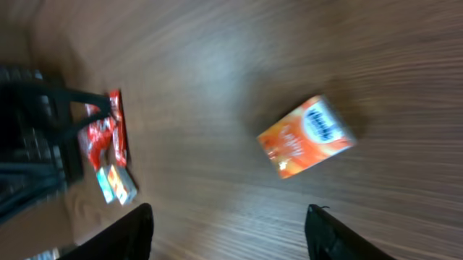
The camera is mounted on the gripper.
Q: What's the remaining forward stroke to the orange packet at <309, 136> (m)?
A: 0.117
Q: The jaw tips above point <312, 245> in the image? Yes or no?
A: Yes
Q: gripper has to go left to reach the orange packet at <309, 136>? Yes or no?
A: No
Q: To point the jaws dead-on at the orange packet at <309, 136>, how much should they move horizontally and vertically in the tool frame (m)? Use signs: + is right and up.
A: 0.071, -0.022
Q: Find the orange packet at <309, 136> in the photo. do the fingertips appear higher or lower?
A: Lower
